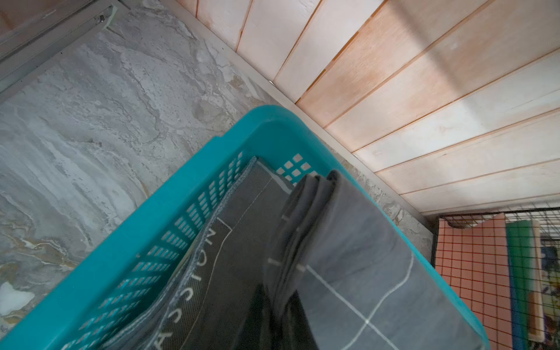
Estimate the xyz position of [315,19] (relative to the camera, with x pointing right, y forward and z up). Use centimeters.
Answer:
(4.6, 22.4, 17.0)

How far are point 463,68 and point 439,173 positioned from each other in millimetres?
170

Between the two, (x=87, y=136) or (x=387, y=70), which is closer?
(x=87, y=136)

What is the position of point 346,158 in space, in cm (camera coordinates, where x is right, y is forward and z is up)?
(12.4, 34.4, 3.2)

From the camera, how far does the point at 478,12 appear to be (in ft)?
0.568

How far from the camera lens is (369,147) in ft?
1.117

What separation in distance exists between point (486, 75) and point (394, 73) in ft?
0.279

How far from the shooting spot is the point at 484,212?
1.113 ft

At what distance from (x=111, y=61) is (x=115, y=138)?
0.275ft

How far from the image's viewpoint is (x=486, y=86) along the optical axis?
212mm

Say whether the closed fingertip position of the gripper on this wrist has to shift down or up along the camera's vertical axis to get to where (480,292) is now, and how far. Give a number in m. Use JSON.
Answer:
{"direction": "down", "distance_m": 0.109}

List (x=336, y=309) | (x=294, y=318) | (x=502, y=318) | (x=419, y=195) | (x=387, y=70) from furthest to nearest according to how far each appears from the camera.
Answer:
(x=419, y=195) → (x=502, y=318) → (x=387, y=70) → (x=336, y=309) → (x=294, y=318)

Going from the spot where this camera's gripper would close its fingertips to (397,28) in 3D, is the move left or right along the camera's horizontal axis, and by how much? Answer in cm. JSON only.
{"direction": "right", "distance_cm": 12.6}

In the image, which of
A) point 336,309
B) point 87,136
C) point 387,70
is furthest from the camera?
point 387,70

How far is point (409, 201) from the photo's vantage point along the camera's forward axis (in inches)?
16.00

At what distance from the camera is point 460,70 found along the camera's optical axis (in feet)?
0.686

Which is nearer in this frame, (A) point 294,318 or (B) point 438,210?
(A) point 294,318

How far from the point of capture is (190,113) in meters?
0.236

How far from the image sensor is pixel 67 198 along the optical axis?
17.3 cm

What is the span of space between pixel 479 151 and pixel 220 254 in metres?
0.355

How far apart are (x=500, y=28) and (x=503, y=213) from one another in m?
0.284

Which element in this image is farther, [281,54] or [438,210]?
[438,210]

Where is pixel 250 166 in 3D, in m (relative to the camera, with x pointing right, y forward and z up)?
(-0.023, 0.184, 0.010)

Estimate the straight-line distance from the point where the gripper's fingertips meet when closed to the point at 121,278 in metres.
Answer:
0.081

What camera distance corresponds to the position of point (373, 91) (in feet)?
0.865

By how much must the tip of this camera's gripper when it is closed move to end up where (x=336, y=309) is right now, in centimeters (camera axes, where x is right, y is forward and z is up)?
(3.4, 1.5, -1.9)

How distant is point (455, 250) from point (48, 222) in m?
0.546
